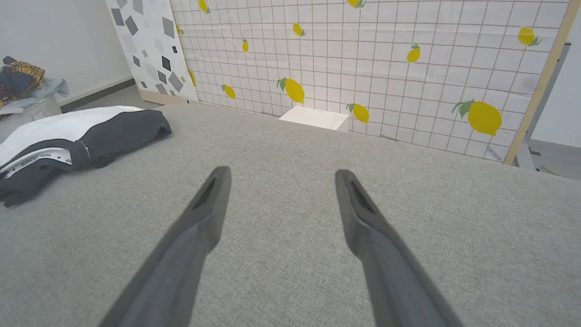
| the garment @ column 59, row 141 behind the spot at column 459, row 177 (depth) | 5 centimetres |
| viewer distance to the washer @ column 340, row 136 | not in the image |
